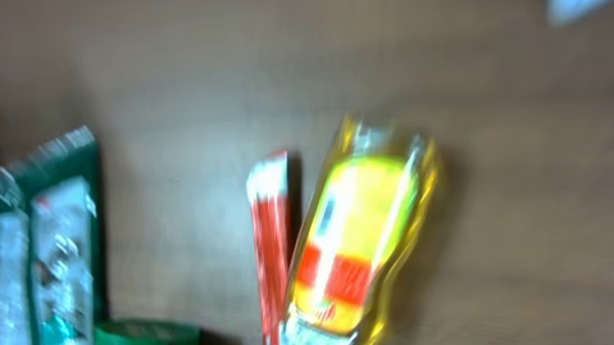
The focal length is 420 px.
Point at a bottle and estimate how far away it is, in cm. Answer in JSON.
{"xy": [371, 201], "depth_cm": 21.9}
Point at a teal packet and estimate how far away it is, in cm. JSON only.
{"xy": [46, 189], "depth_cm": 36.3}
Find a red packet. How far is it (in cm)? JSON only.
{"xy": [268, 176], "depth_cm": 27.8}
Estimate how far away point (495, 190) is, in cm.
23.6
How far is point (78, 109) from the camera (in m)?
0.386
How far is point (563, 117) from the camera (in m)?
0.227
